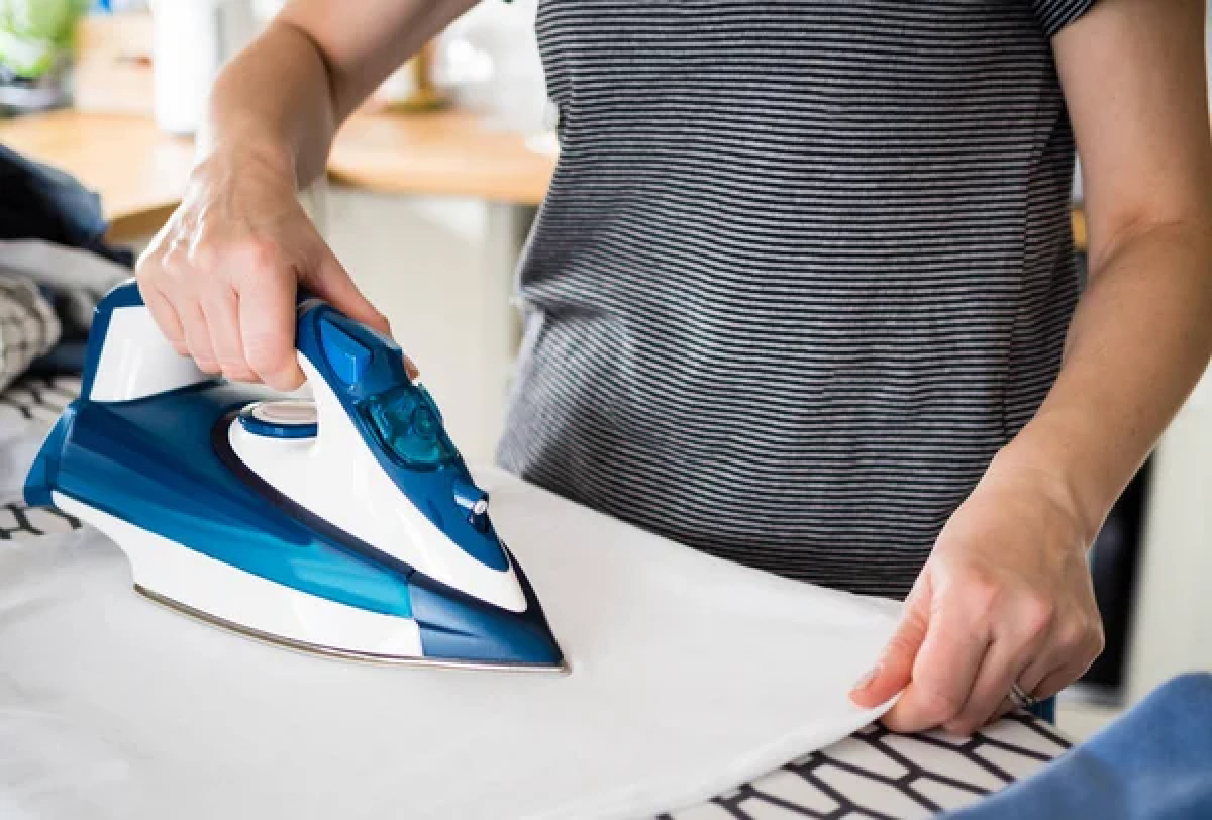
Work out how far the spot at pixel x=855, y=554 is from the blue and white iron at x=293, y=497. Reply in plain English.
The 3D distance between the spot at pixel x=855, y=554 and the blue and white iron at x=293, y=497 comes to 33.7 centimetres.
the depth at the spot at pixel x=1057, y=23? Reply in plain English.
The camera depth at the spot at pixel x=1057, y=23 is 111.9 centimetres.
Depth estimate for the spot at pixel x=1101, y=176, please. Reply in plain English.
The image puts the spot at pixel x=1101, y=176 at a depth of 112.2 centimetres.
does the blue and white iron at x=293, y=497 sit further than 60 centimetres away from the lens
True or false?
True
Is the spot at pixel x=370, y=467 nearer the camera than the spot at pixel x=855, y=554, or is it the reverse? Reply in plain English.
Between the spot at pixel x=370, y=467 and the spot at pixel x=855, y=554, the one closer to the camera is the spot at pixel x=370, y=467.
